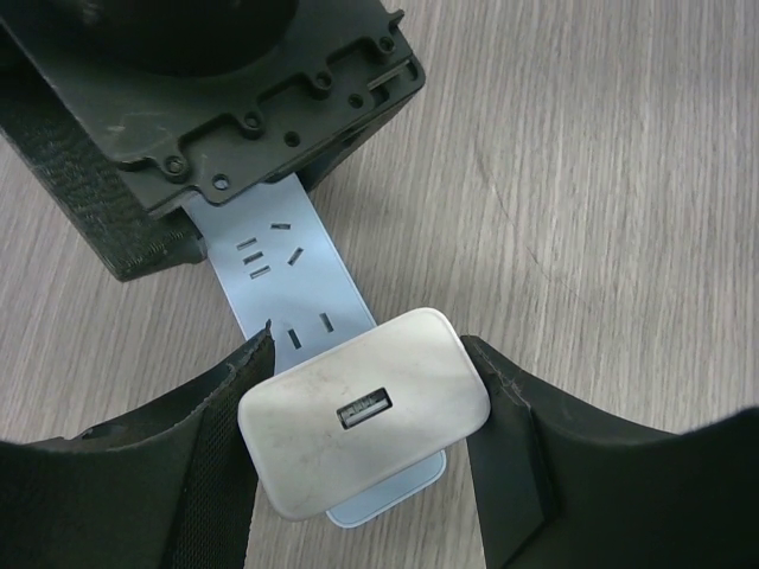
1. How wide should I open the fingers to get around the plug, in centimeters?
Approximately 2.9 cm.
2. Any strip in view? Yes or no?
yes
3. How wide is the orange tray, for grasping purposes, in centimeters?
The camera can't see the orange tray from here.
